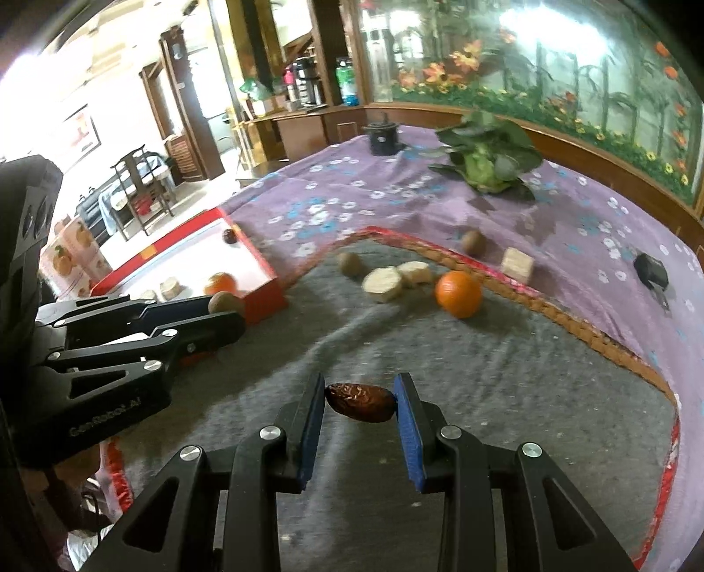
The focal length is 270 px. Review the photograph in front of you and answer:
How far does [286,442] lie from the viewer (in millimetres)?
76

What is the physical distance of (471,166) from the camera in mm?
322

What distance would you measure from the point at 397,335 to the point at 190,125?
13.005ft

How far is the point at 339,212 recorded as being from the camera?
336 mm

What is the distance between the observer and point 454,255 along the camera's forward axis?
24.0 cm

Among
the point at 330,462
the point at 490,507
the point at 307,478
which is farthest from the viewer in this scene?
the point at 330,462

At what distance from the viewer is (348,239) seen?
0.281 meters

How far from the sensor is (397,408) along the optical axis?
0.109 meters

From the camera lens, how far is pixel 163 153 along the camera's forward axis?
316.4 centimetres

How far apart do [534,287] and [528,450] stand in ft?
0.626

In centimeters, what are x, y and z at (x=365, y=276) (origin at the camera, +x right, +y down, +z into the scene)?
(0.9, -3.2, 24.2)

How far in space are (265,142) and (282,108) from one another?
14.15 inches

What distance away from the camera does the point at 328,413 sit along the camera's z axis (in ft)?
0.554

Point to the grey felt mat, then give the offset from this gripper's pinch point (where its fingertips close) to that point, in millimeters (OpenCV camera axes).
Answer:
(484, 374), offset (89, 6, 40)

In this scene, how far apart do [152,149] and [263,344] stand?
5.194 m

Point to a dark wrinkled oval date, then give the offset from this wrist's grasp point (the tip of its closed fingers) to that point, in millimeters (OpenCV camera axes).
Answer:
[360, 408], offset (1, 4, -19)

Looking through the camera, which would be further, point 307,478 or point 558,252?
point 558,252

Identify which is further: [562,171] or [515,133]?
[562,171]

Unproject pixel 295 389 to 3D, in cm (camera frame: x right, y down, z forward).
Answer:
(-4.1, 5.3, 18.0)
